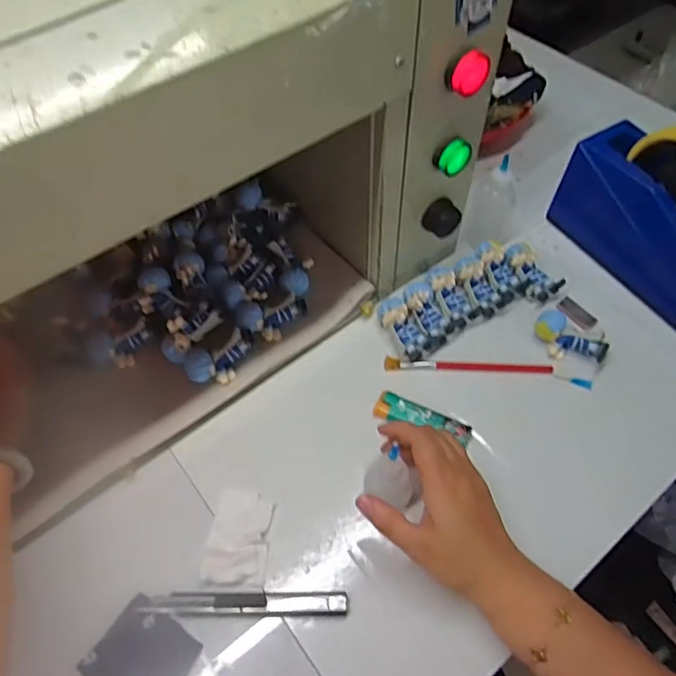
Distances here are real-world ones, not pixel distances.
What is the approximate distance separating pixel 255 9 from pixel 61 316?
318mm

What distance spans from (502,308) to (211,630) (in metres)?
0.349

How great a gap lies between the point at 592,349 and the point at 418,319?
0.148 m

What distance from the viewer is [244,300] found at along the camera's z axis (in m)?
0.488

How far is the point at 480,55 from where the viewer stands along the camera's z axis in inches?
13.79

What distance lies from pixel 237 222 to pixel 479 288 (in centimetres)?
23.3

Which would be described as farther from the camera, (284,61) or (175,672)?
(175,672)

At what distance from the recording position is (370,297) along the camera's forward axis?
50.3 centimetres

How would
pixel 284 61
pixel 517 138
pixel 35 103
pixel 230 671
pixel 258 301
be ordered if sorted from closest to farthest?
pixel 35 103 < pixel 284 61 < pixel 230 671 < pixel 258 301 < pixel 517 138

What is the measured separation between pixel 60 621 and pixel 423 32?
44.8 centimetres

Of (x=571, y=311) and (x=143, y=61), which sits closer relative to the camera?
(x=143, y=61)

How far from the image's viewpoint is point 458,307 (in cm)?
49.5

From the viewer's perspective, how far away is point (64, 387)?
0.446m

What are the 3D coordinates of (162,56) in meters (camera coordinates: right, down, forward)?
(-0.081, -0.130, 0.253)

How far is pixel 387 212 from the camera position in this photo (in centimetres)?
43.0

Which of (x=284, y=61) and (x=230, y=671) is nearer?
(x=284, y=61)

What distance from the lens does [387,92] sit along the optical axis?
13.36 inches

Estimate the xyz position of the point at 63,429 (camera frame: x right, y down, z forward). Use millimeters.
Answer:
(-214, 71, 429)

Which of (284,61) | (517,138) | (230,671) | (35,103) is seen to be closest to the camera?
(35,103)

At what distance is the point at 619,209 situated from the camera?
1.635ft

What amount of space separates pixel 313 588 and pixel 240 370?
7.18 inches

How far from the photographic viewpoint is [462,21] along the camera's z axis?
33.6cm

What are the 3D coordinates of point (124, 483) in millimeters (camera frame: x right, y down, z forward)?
(-167, 114, 430)
